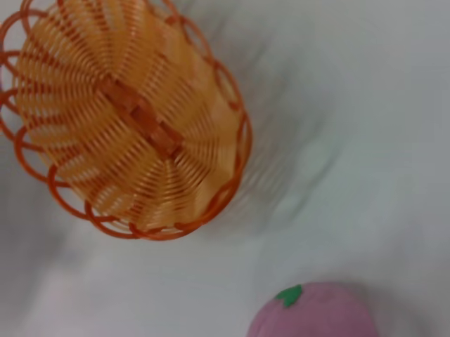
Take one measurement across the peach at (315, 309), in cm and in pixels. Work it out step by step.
Real size ≈ 5.0 cm
Edge pixels: (261, 309), (368, 309)
Apparent size = 368 − 261 = 107 px
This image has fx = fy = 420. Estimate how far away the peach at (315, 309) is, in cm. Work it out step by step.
Distance from the camera = focal length × real size ÷ apparent size = 420 × 5.0 ÷ 107 = 19.6 cm
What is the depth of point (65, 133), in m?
0.269
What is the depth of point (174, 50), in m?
0.258
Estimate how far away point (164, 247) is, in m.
0.259
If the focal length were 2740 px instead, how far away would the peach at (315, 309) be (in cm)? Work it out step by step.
Distance from the camera = focal length × real size ÷ apparent size = 2740 × 5.0 ÷ 107 = 128.0 cm
